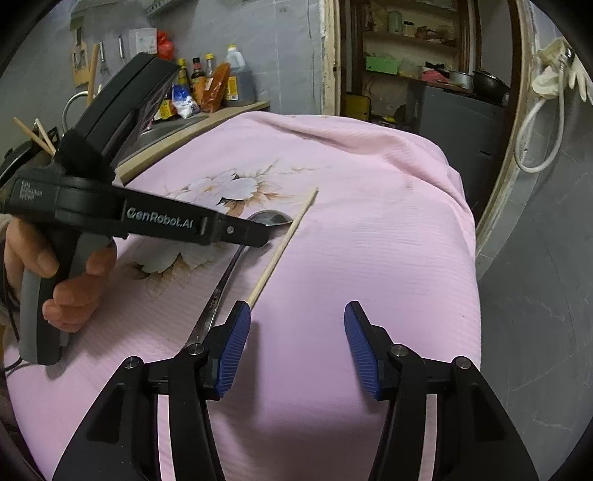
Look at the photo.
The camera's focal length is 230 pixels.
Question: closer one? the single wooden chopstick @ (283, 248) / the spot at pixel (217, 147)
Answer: the single wooden chopstick @ (283, 248)

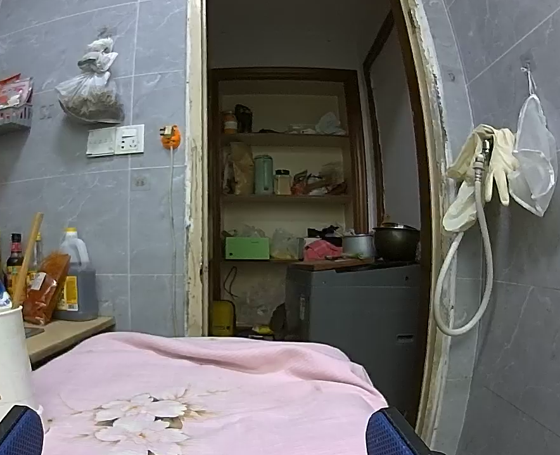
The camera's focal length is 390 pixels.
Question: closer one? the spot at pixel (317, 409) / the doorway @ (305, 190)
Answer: the spot at pixel (317, 409)

